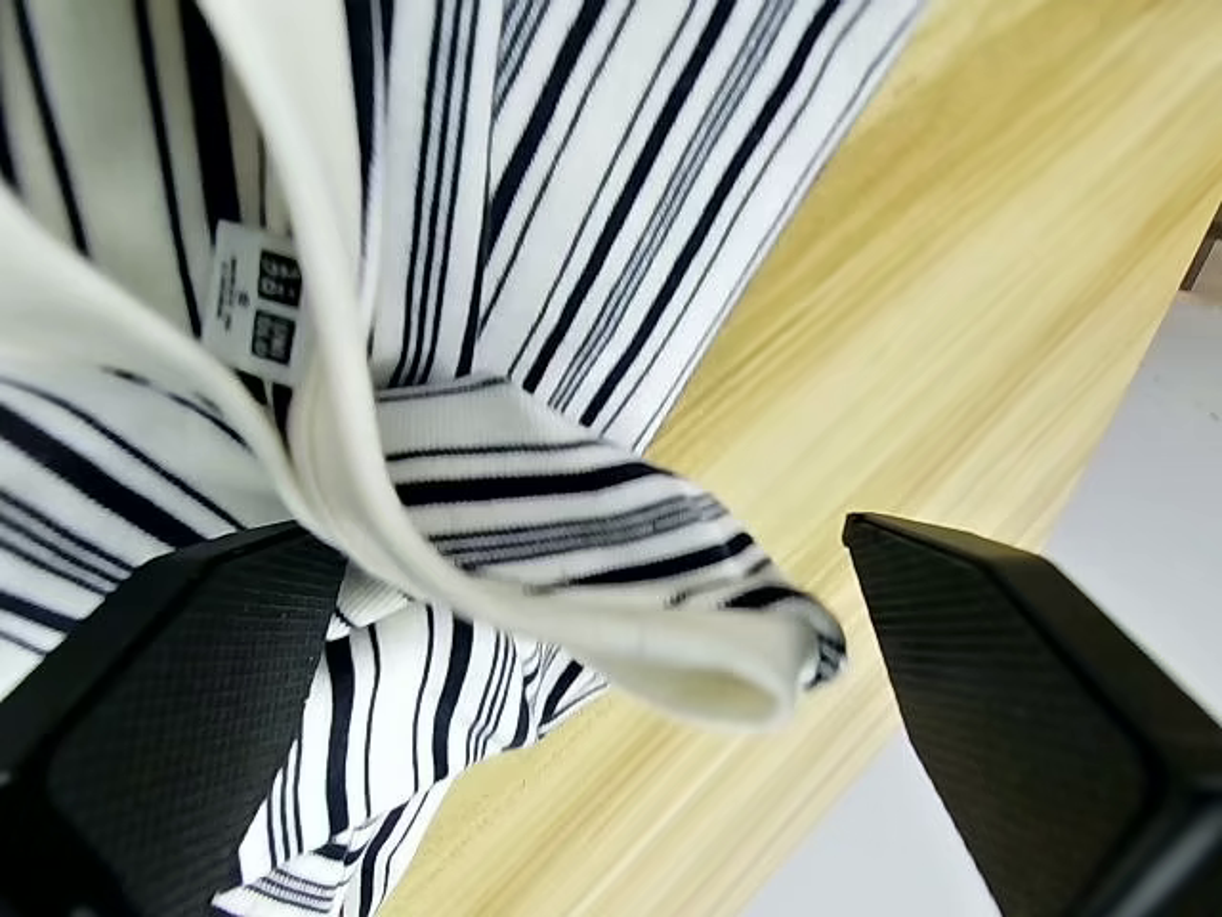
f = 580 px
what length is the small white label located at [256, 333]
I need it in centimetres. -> 1.8 cm, roughly.
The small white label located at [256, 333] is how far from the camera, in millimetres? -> I'd estimate 79 mm.
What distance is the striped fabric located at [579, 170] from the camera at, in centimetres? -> Maybe 9.4 cm.
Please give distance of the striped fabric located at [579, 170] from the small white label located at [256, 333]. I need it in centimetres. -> I'd say 5.5 cm.
